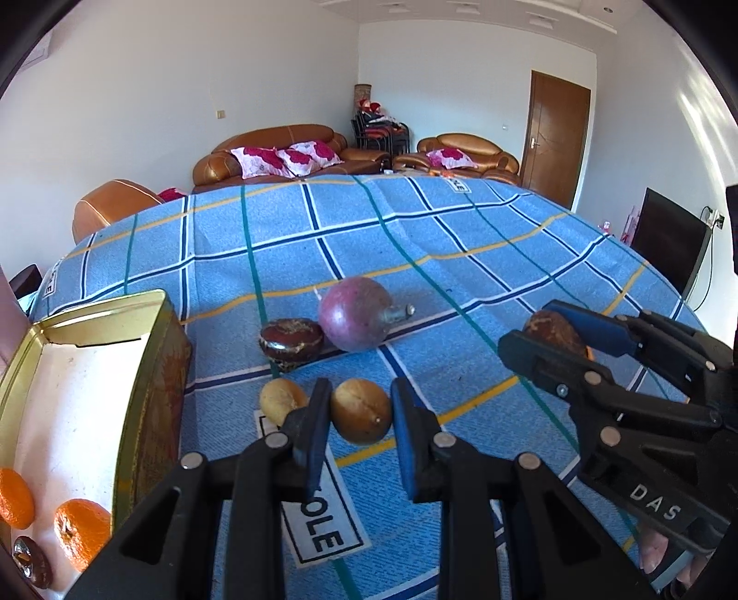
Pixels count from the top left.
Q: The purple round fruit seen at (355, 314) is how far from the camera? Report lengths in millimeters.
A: About 169 mm.
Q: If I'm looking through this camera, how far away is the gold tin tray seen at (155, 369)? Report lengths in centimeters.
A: About 12.7 cm.
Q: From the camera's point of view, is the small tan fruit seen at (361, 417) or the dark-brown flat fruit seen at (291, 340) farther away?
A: The dark-brown flat fruit.
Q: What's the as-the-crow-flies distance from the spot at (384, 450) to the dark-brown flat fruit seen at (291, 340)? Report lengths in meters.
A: About 0.083 m.
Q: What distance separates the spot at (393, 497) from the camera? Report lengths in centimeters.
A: About 11.9 cm.
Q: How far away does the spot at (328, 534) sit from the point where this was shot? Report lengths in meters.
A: About 0.103 m.
